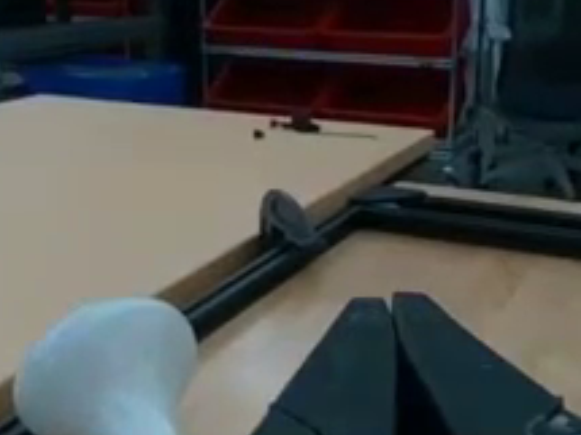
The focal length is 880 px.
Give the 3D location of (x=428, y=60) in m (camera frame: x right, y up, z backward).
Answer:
(0.534, 0.607, -3.350)

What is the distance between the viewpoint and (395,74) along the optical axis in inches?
137.48

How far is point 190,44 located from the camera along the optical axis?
396.4 centimetres

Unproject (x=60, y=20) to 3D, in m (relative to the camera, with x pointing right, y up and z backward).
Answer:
(-1.082, 0.934, -4.123)

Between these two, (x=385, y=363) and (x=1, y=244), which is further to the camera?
(x=1, y=244)

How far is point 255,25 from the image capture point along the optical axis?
371.6 centimetres

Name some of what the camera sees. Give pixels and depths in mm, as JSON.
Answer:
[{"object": "lightbulb", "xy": [106, 382], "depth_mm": 412}]

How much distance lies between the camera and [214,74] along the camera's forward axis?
12.669ft

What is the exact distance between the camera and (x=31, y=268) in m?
0.711

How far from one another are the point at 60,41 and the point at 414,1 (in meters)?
1.529

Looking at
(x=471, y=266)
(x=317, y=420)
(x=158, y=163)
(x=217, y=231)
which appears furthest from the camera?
(x=158, y=163)

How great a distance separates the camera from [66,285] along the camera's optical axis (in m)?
0.679

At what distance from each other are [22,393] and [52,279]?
26.9 cm

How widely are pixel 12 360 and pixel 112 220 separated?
29.1cm

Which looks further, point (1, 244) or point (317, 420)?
point (1, 244)

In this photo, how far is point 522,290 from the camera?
66.7 centimetres

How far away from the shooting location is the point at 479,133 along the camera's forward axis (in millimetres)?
3606

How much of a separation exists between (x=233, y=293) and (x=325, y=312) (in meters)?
0.067
